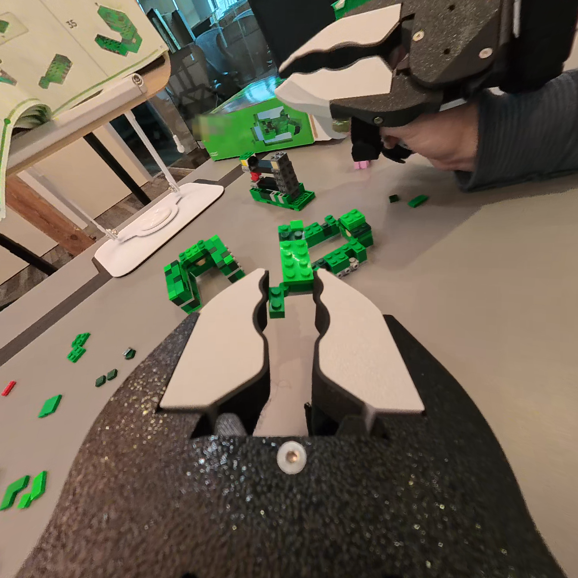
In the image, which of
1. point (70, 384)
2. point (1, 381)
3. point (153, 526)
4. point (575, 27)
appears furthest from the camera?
point (1, 381)

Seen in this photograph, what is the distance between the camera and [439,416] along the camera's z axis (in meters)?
0.061

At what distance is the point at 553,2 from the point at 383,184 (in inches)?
6.19

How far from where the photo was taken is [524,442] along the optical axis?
11.0 cm

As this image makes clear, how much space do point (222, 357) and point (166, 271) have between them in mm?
201

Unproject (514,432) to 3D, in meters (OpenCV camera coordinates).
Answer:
(0.105, 0.067, 0.113)

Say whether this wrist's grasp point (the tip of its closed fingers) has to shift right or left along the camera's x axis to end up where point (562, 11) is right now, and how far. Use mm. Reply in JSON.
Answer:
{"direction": "right", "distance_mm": 135}

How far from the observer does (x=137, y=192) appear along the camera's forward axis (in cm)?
133.8

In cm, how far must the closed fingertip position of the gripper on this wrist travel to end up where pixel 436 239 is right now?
13.7

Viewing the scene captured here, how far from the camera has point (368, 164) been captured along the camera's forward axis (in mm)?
305

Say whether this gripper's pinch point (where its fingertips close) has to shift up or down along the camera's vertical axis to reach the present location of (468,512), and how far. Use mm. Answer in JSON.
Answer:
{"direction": "down", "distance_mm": 48}

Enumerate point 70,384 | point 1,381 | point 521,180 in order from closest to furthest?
point 521,180
point 70,384
point 1,381

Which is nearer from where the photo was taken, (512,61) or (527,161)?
(512,61)

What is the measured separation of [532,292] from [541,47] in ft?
0.452

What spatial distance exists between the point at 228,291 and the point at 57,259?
11.414 ft

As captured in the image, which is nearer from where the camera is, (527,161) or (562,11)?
(562,11)

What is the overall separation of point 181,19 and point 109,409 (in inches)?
243.76

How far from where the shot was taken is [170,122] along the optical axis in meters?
3.172

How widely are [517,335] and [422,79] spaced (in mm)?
164

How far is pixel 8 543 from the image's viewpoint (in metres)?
0.163

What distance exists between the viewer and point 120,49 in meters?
0.312

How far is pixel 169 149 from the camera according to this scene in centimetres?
354.3

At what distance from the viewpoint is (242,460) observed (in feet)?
0.161

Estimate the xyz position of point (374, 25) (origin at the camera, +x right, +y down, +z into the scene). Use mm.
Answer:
(59, -184, 169)

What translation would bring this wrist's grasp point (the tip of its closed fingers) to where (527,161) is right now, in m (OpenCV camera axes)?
(0.178, -0.087, 0.038)

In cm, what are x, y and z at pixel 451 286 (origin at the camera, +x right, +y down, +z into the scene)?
(11.3, -0.2, 16.9)

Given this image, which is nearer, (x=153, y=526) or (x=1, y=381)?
(x=153, y=526)
